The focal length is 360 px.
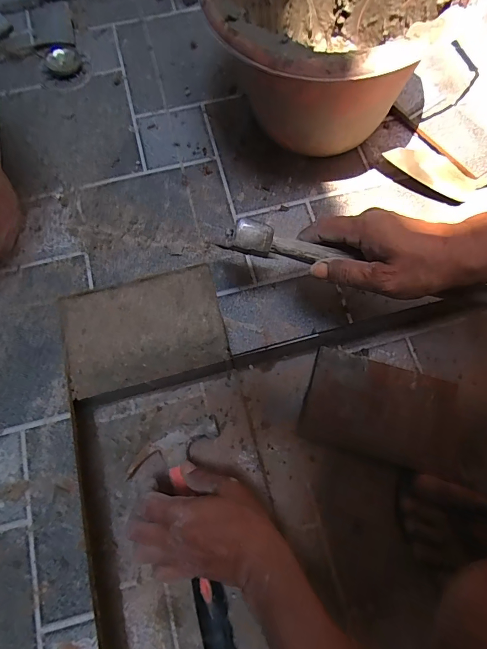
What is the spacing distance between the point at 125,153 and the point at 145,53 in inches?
7.38

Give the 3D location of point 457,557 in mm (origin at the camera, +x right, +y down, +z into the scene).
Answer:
(247, 269, 411)

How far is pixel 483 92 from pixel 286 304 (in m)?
0.464

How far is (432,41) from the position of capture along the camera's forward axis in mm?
311

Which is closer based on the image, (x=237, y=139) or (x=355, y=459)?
(x=355, y=459)

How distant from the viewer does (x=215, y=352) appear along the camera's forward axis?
44.2 centimetres

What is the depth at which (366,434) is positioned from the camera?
1.528ft

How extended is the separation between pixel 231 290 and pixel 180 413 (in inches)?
7.23

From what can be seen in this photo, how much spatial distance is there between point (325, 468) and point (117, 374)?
0.293 m

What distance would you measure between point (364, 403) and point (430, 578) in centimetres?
20.7

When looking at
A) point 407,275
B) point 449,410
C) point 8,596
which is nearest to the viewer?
point 407,275

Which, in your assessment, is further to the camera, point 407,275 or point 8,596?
point 8,596

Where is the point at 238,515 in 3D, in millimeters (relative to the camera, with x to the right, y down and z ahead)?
(-5, 185, 344)

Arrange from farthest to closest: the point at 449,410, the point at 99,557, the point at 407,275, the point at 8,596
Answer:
the point at 449,410
the point at 99,557
the point at 8,596
the point at 407,275

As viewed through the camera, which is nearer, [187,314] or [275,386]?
[187,314]

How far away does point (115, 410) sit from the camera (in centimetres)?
49.0

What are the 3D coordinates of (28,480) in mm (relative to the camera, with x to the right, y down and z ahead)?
(-236, 172, 391)

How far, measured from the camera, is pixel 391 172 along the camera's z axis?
0.491 meters

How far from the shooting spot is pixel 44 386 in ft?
1.378

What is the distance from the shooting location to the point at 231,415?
0.491m

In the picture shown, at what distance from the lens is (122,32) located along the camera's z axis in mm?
579

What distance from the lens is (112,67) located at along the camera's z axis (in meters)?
0.562

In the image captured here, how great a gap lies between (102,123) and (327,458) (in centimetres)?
57.5
